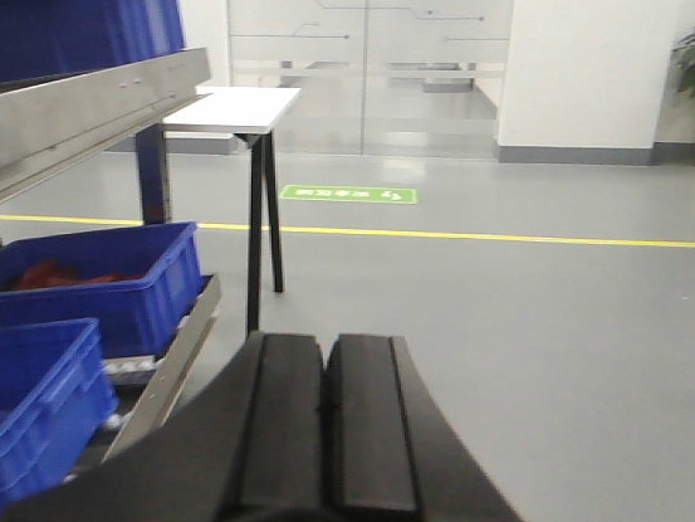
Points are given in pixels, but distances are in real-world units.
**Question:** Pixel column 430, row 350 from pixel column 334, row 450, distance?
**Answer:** The actual distance between pixel column 430, row 350 and pixel column 334, row 450 is close to 2.09 m.

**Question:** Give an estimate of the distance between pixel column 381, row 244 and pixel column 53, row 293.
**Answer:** Straight-line distance, pixel column 381, row 244 to pixel column 53, row 293: 2.15 m.

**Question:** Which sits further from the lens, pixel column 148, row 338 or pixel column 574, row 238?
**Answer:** Of pixel column 574, row 238 and pixel column 148, row 338, the more remote from the camera is pixel column 574, row 238.

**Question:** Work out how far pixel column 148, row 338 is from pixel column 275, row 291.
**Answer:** In the real scene, pixel column 148, row 338 and pixel column 275, row 291 are separated by 1.34 m, point to point.

